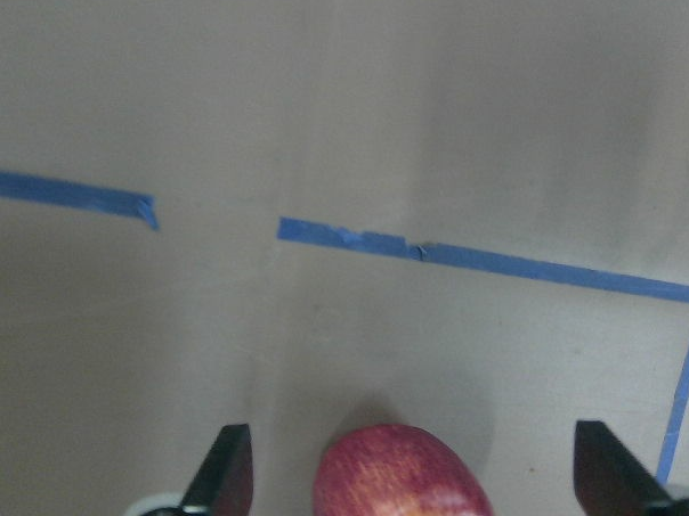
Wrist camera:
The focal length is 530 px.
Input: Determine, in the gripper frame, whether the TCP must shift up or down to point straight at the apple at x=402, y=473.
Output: down
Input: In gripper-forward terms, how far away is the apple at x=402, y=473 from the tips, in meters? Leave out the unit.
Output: 0.052
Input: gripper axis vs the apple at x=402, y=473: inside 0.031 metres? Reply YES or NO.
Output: NO.
